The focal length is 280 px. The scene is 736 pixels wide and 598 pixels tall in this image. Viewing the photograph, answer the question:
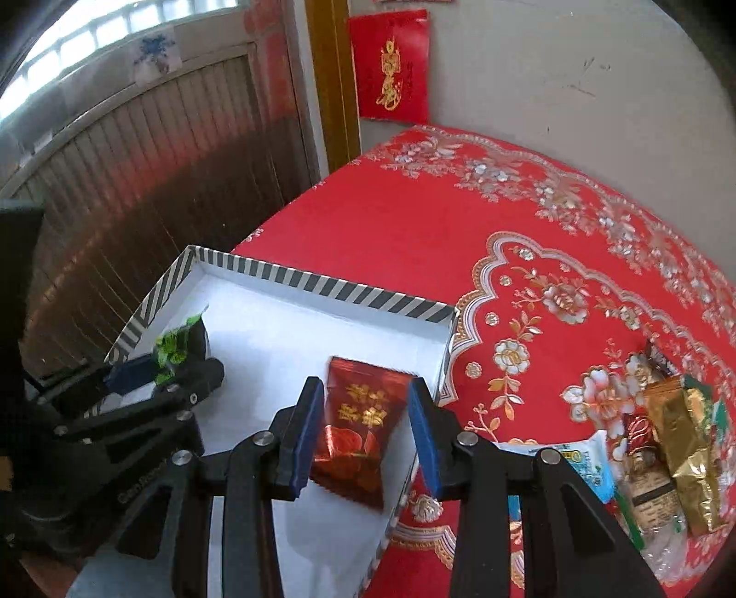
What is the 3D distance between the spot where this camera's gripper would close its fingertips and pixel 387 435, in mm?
28

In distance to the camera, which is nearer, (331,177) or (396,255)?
(396,255)

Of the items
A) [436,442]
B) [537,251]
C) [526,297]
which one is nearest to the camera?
[436,442]

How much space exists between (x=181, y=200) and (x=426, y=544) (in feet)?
1.656

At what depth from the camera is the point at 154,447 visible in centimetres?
6.7

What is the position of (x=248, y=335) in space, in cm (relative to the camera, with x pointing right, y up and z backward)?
(-8.5, -1.8, -19.2)

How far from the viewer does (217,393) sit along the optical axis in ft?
0.546

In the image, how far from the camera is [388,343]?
7.11 inches

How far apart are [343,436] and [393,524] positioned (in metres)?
0.050

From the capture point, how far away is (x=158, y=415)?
0.088 m

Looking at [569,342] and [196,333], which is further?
[569,342]

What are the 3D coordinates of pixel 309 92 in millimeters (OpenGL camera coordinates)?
(-111, 435, -435)

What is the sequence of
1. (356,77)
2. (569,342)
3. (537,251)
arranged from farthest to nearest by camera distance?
1. (356,77)
2. (537,251)
3. (569,342)

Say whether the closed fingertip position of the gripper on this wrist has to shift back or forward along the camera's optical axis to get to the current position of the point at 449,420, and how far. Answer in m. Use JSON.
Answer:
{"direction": "back", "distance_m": 0.044}

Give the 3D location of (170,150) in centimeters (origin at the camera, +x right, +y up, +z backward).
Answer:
(-28.8, 23.7, -29.6)

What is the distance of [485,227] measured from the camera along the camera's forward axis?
25.5 centimetres

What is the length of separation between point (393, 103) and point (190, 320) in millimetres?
560

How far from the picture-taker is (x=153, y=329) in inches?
7.39

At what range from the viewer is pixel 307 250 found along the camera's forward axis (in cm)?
24.8

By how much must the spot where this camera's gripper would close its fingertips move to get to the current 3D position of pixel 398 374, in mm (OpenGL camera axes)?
(18, 0, -28)

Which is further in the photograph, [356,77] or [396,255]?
[356,77]

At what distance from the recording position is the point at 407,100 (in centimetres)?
44.3

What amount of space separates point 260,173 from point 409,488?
54.3cm

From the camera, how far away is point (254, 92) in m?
0.357

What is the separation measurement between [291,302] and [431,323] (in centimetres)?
10.1

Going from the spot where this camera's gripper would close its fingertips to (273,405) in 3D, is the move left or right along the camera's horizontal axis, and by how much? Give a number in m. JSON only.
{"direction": "left", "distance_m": 0.058}

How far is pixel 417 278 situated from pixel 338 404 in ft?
0.396
